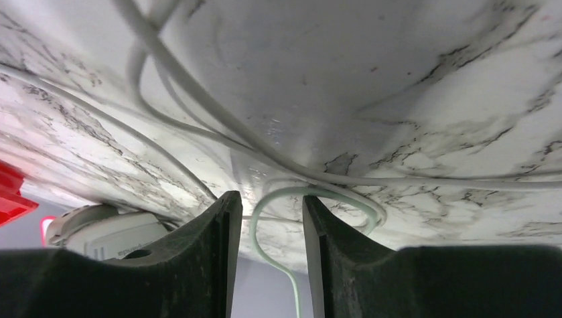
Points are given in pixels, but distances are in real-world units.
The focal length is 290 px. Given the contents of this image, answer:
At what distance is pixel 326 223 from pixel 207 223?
0.131ft

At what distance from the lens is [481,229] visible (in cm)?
13.8

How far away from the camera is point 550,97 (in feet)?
0.187

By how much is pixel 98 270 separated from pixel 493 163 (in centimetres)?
9.8

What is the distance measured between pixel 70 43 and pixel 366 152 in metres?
0.092

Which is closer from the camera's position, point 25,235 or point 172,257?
point 172,257

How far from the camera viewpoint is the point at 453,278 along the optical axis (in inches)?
1.23

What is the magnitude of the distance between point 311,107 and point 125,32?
0.163 ft

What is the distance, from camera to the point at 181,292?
62mm

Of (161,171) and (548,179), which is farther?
(161,171)

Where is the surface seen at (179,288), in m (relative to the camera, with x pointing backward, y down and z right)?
(-0.061, 0.027, -0.022)

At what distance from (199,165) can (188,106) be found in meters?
0.058

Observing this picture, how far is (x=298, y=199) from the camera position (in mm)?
164

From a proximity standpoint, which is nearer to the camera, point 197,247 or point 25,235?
point 197,247

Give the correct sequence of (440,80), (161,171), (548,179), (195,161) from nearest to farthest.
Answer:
(440,80)
(548,179)
(195,161)
(161,171)

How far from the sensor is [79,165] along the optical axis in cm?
21.4

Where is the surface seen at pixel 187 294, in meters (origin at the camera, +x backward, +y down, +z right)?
(-0.066, 0.031, -0.021)

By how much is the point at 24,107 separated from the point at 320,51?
14.4 cm

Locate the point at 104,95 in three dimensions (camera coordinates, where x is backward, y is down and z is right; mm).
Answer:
(-102, -22, -62)

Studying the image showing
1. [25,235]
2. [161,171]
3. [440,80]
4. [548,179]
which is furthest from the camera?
[25,235]

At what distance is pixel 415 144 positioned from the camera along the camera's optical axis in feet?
0.277

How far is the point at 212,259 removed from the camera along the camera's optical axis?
3.48 inches

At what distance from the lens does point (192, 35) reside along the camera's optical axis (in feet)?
0.213
